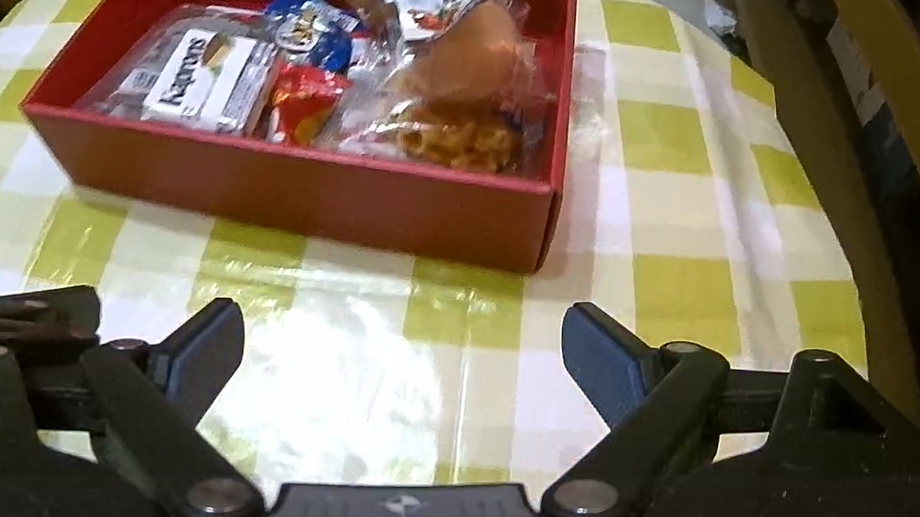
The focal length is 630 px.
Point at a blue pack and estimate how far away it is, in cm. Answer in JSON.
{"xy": [310, 28], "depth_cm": 39.1}
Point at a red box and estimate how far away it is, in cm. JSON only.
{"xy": [495, 221], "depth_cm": 26.7}
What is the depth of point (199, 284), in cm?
30.5
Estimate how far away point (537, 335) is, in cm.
27.9
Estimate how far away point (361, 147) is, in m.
0.334
